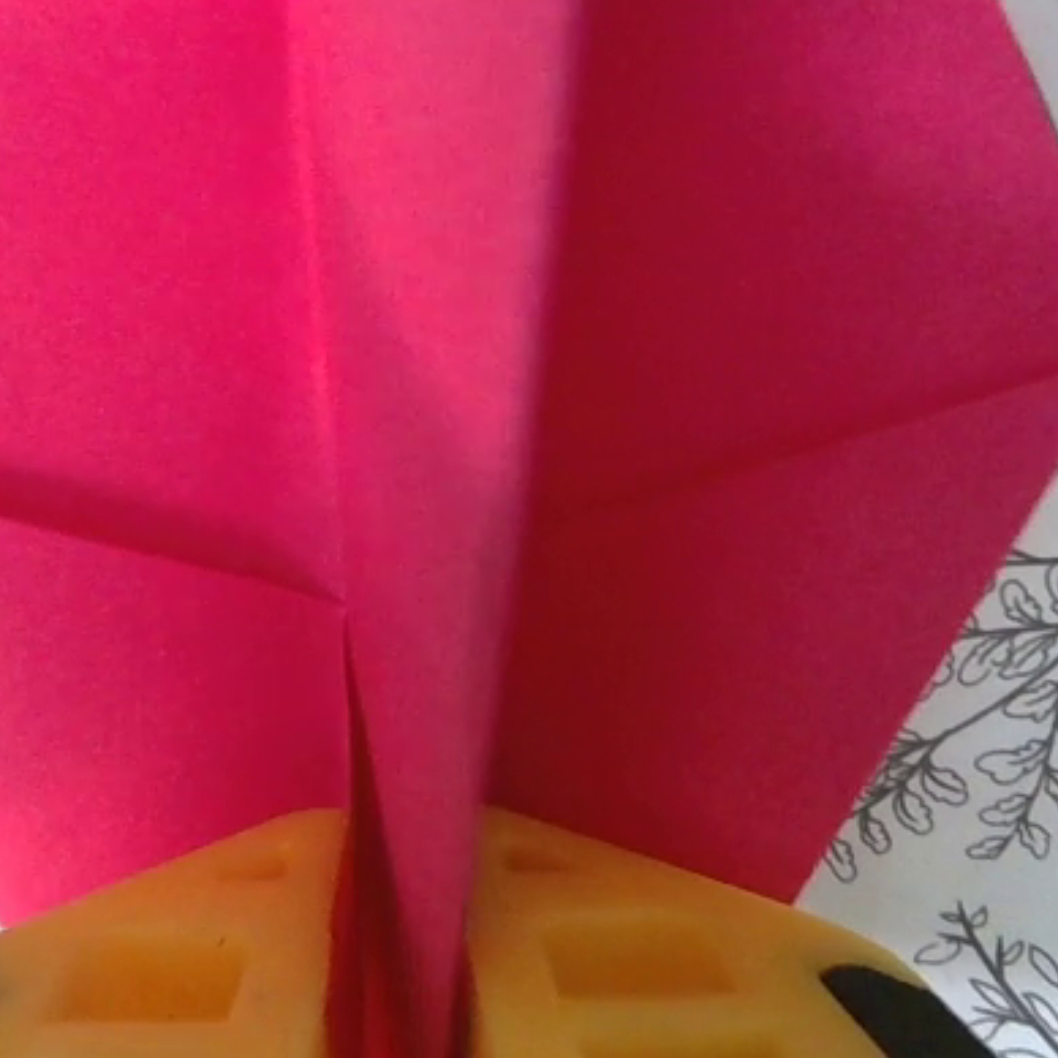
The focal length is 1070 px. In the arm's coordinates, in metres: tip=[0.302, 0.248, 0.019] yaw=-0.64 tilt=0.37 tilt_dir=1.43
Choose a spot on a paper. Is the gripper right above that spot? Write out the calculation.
Paper: at (325, 286)
Spot straight below the gripper: (396, 852)
Gap right in the image ≈ -0.002 m
Gap up in the image ≈ 0.048 m
Image right, in the arm's axes = (cos(yaw), sin(yaw)) = (cos(-0.64), sin(-0.64)) = (0.802, -0.597)
Image up, in the arm's axes = (-sin(yaw), cos(yaw)) = (0.597, 0.802)
Move = gap right × image right + gap up × image up = -0.002 × (0.802, -0.597) + 0.048 × (0.597, 0.802) = (0.027, 0.040) m
Goal = tip + move = (0.302, 0.248) + (0.027, 0.040) = (0.329, 0.288) m
Distance to move = √(0.027² + 0.040²) = 0.048 m
Lined up (within 0.02 m)? 0.048 ≥ 0.02, so no
